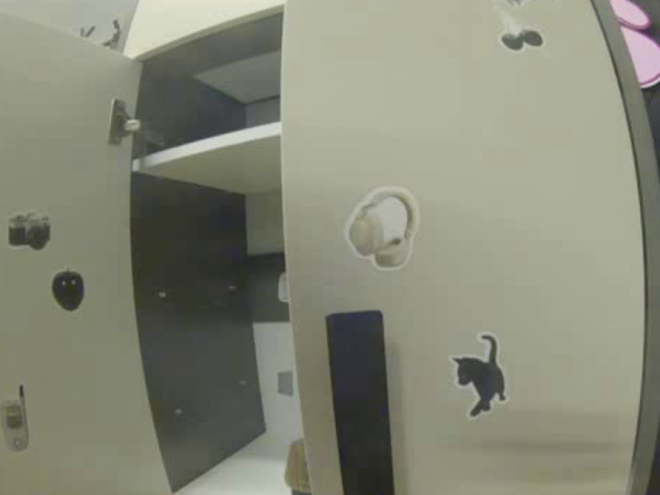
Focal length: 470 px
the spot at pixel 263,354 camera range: 30in
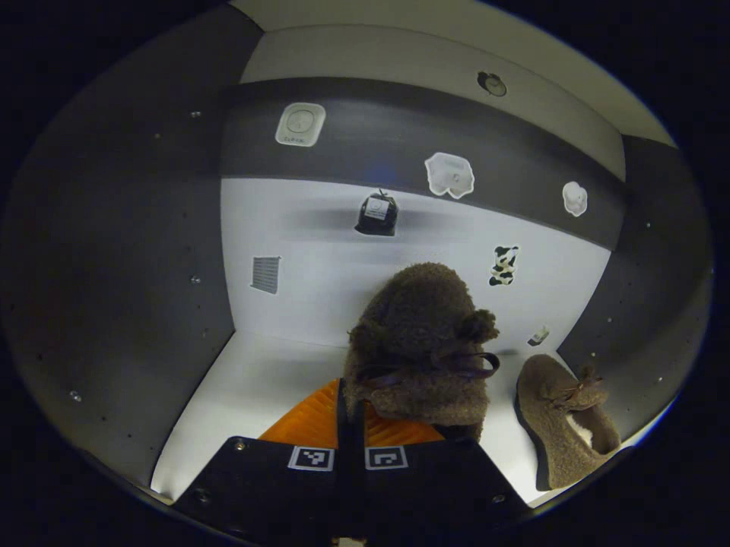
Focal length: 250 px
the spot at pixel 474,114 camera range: 6in
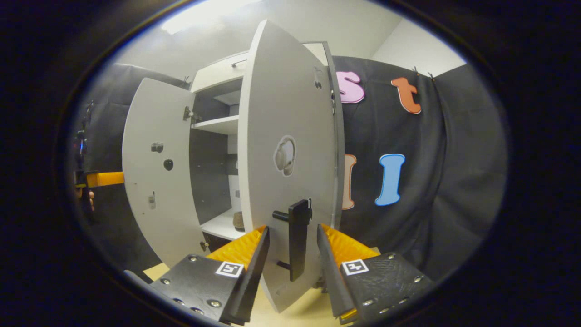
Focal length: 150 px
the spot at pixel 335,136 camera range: 13in
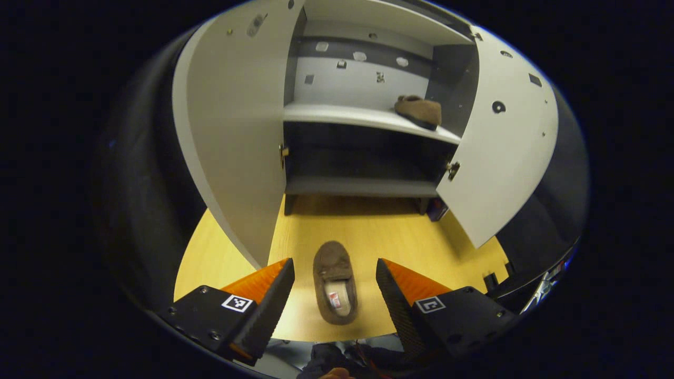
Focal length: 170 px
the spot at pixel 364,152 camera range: 25in
